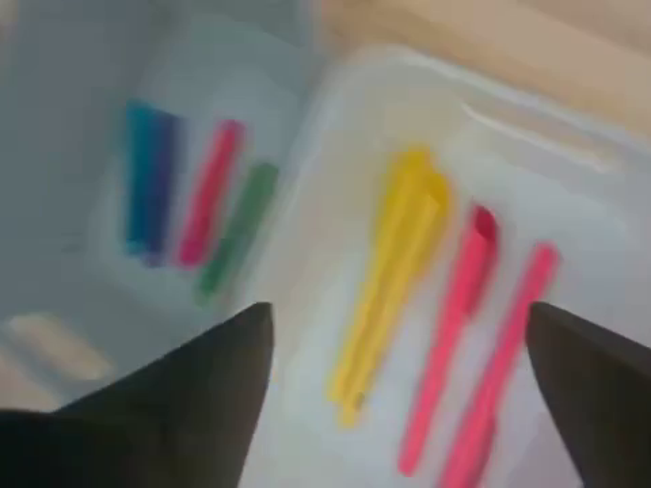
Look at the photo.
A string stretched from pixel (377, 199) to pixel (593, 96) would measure 0.111 meters.
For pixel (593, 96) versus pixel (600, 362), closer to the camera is pixel (600, 362).
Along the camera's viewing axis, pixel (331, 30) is 0.234 meters out.
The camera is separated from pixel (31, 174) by 0.245 meters.
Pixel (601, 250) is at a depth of 0.190 meters.
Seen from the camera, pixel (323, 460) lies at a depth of 0.239 meters.
